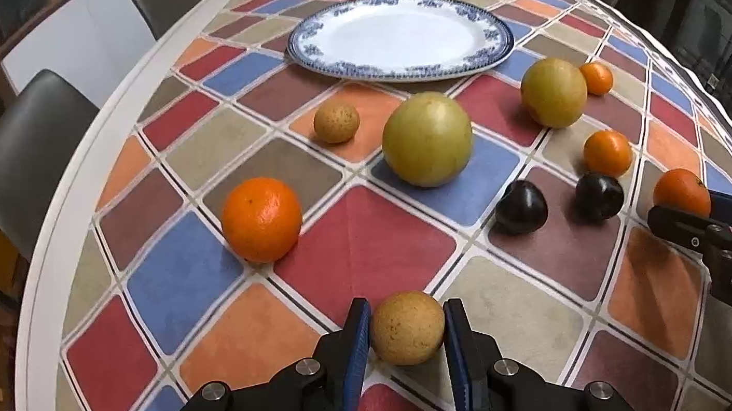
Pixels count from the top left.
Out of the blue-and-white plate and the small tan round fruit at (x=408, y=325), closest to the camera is the small tan round fruit.
